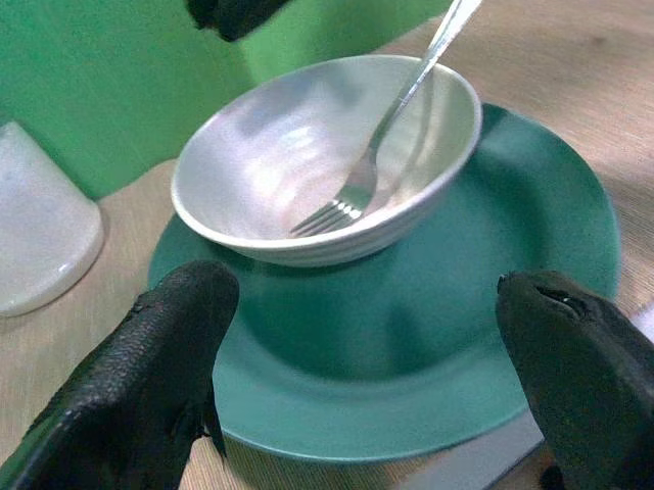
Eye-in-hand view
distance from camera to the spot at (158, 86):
33 cm.
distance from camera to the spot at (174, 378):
7 cm.
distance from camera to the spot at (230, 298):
10 cm.
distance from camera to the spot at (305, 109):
25 cm.
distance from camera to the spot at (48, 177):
27 cm.
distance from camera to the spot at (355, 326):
20 cm.
